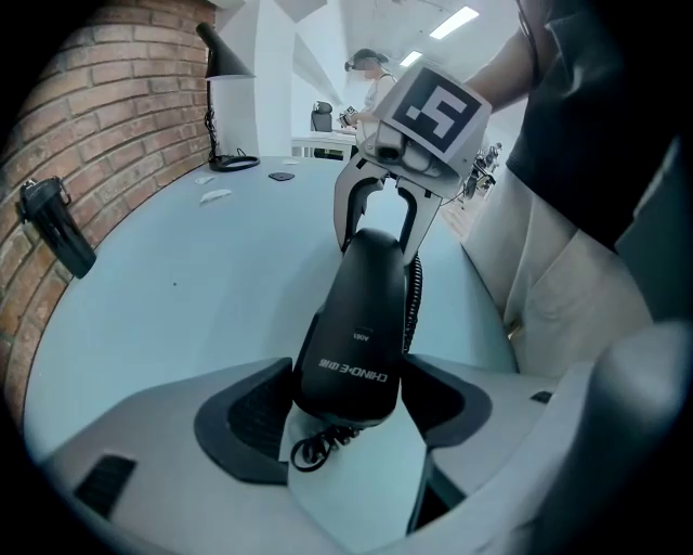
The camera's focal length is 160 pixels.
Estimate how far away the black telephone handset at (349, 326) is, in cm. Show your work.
Real size ≈ 6.0 cm
Opposite edges: (312, 321), (403, 334)
Apparent size = √((403 - 312)² + (334 - 321)²) = 92 px
Depth = focal length · real size / apparent size = 160 · 6.0 / 92 = 10.4 cm
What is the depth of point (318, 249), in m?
0.207
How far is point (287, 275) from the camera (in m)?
0.174
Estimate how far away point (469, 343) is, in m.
0.146
